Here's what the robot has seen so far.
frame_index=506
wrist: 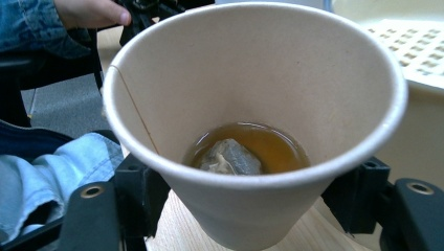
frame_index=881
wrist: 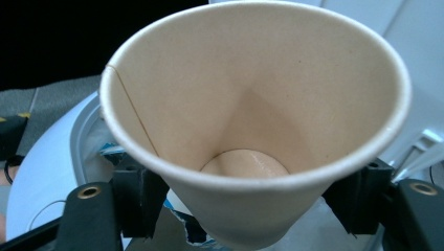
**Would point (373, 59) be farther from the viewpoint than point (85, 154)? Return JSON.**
{"estimate": false}

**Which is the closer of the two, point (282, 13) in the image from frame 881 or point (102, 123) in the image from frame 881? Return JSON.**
{"estimate": "point (282, 13) in the image from frame 881"}

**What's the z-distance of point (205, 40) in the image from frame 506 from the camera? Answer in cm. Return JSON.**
{"estimate_cm": 8.7}

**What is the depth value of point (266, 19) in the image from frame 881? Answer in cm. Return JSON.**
{"estimate_cm": 8.4}

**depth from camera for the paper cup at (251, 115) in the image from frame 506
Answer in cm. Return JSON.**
{"estimate_cm": 12.4}

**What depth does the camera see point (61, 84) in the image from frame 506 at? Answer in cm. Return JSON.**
{"estimate_cm": 162.7}

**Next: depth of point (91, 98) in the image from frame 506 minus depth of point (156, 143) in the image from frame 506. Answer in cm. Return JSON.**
{"estimate_cm": 138.7}

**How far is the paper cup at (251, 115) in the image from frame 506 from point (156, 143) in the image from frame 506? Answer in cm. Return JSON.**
{"estimate_cm": 5.6}

